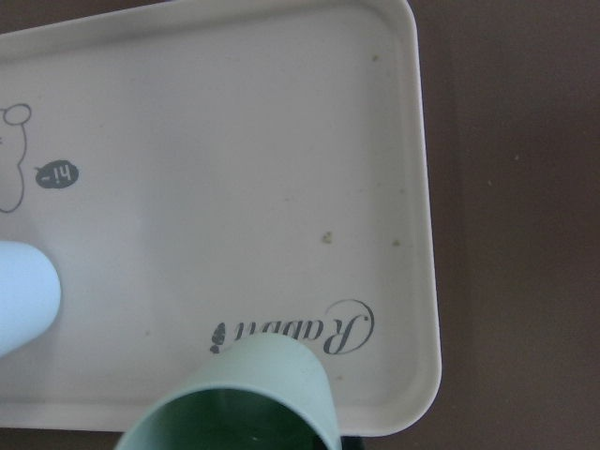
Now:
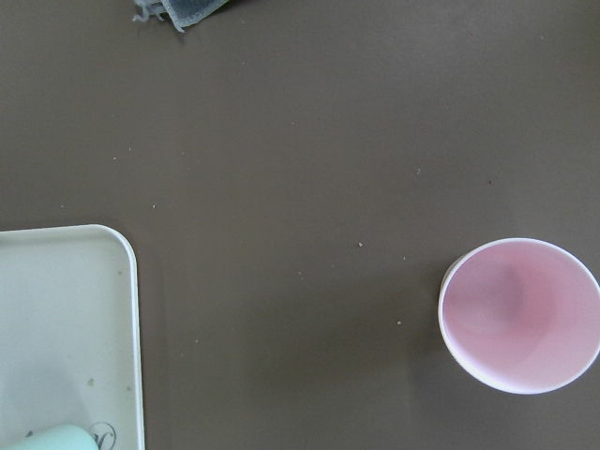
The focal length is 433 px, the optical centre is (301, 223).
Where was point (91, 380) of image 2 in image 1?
[327, 234]
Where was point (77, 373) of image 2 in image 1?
[302, 225]
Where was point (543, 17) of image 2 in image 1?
out of view
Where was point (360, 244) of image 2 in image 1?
out of view
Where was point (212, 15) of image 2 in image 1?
out of view
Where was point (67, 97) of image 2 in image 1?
out of view
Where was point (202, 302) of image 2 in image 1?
[529, 94]
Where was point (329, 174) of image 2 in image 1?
out of view
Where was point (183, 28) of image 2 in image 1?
out of view
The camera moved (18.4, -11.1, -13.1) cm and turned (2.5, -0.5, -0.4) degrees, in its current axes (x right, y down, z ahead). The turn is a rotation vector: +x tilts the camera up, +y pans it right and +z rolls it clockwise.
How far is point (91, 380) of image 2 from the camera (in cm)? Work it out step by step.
Same point in image 1: (327, 234)
Lens distortion: small
Without the rotation = (327, 234) rotated by (-2.5, 0.5, 0.4) degrees = (331, 253)
Parallax in x = 331 − 91 = 240 px
Pixels from centre = 331 − 301 = 30 px
Depth = (focal length × move right − pixels from centre × move ahead) ÷ parallax = (433 × 18.4 − 30 × (-13.1)) ÷ 240 = (7967.2 − (-393)) ÷ 240 = 8360.2 ÷ 240 = 34.8 cm
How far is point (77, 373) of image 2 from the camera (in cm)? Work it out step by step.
Same point in image 1: (302, 225)
Lens distortion: small
Without the rotation = (302, 225) rotated by (-2.5, 0.5, 0.4) degrees = (306, 244)
Parallax in x = 306 − 77 = 229 px
Pixels from centre = 306 − 301 = 5 px
Depth = (focal length × move right − pixels from centre × move ahead) ÷ parallax = (433 × 18.4 − 5 × (-13.1)) ÷ 229 = (7967.2 − (-65.5)) ÷ 229 = 8032.7 ÷ 229 = 35.1 cm
